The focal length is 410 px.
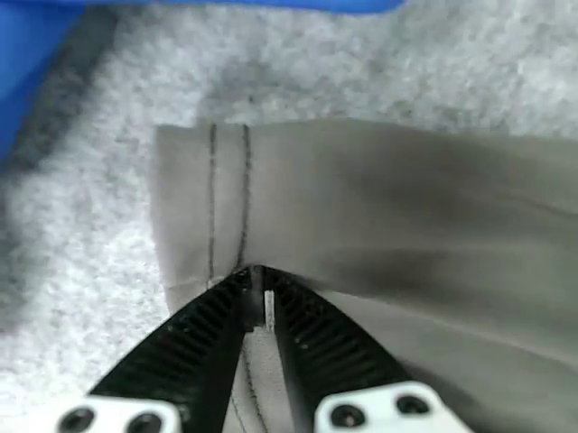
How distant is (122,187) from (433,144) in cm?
8.2

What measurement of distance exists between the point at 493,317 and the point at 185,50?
118mm

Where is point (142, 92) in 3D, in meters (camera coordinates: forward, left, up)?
(0.098, 0.032, 0.028)

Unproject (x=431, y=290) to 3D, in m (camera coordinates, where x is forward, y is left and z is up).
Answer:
(0.127, -0.047, -0.024)

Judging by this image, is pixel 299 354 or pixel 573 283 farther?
pixel 573 283

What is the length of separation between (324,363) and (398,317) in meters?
0.052

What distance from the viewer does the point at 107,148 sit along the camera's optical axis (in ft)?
0.343

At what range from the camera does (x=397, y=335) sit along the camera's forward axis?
133 millimetres

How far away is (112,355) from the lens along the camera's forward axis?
0.141 meters

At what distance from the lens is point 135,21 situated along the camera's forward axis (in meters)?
0.090

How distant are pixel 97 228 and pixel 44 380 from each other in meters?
0.071

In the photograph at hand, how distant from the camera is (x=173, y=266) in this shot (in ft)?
0.394

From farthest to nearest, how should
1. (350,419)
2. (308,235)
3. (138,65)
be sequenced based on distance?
(308,235) > (138,65) > (350,419)

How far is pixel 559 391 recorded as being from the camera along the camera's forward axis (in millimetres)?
136

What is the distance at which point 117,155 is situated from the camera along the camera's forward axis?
0.105 metres

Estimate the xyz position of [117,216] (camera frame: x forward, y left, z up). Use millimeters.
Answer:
(114, 44, -1)

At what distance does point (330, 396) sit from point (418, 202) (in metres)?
0.060

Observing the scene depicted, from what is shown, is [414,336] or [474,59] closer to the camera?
[474,59]

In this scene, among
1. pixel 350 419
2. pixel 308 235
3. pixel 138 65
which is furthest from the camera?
pixel 308 235

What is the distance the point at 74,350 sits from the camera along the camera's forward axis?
139 mm

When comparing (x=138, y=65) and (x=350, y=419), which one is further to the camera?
(x=138, y=65)

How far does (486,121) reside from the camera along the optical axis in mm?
103
